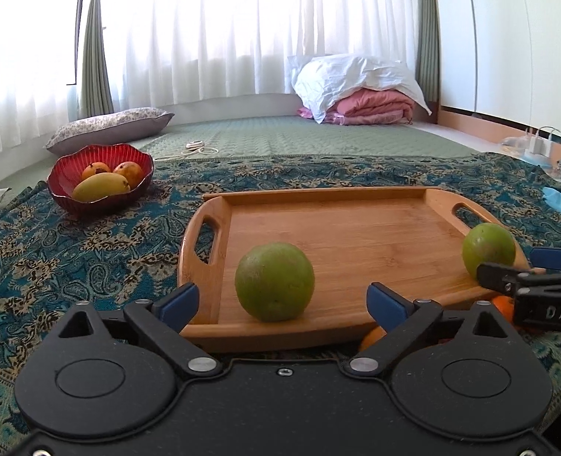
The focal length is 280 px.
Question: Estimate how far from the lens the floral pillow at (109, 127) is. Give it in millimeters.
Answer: 1065 millimeters

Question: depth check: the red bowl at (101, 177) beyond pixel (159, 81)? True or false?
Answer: false

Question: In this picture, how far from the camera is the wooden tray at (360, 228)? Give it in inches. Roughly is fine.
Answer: 13 inches

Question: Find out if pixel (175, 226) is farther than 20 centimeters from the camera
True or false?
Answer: true

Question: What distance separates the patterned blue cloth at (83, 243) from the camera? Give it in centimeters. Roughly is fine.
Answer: 32 centimeters

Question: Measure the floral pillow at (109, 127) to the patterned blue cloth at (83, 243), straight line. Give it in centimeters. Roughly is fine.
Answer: 105 centimeters

